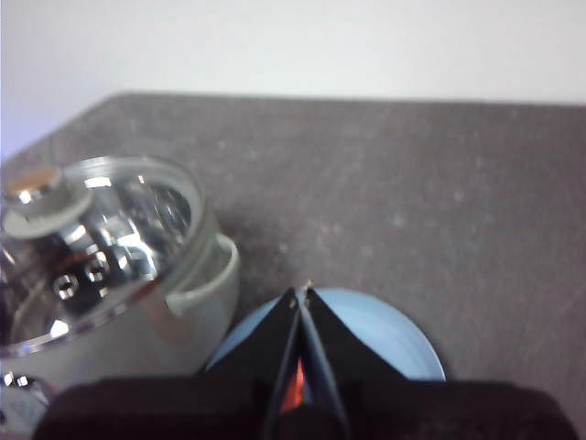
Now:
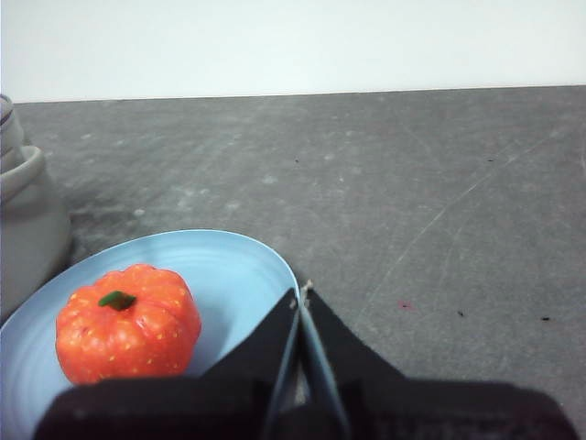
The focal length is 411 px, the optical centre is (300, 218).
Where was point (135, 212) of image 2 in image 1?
[280, 248]
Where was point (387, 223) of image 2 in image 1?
[525, 296]
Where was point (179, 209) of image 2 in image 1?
[318, 249]
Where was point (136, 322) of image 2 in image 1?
hidden
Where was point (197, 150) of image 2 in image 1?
[325, 173]
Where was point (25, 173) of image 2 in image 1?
[231, 272]
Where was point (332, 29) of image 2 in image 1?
[467, 37]
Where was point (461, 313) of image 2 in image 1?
out of view
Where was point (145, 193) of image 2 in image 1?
[284, 225]
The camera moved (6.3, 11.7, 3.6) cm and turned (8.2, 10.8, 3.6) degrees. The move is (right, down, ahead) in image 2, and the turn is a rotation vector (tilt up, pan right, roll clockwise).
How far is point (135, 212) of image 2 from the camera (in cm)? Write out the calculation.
In image 1: (280, 248)
Lens distortion: small
With the camera's turn undone = (280, 248) rotated by (-8.2, -10.8, -3.6) degrees = (203, 314)
Disparity in y = 314 − 212 = 102 px
Pixels from centre = 314 − 218 = 96 px
Depth = (focal length × move down − pixels from centre × move ahead) / disparity = (411 × 11.7 − 96 × 3.6) / 102 = (4808.7 − 345.6) / 102 = 4463.1 / 102 = 43.8 cm
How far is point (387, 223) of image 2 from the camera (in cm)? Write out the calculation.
In image 1: (525, 296)
Lens distortion: small
With the camera's turn undone = (525, 296) rotated by (-8.2, -10.8, -3.6) degrees = (444, 339)
Disparity in y = 339 − 223 = 116 px
Pixels from centre = 339 − 218 = 121 px
Depth = (focal length × move down − pixels from centre × move ahead) / disparity = (411 × 11.7 − 121 × 3.6) / 116 = (4808.7 − 435.6) / 116 = 4373.1 / 116 = 37.7 cm
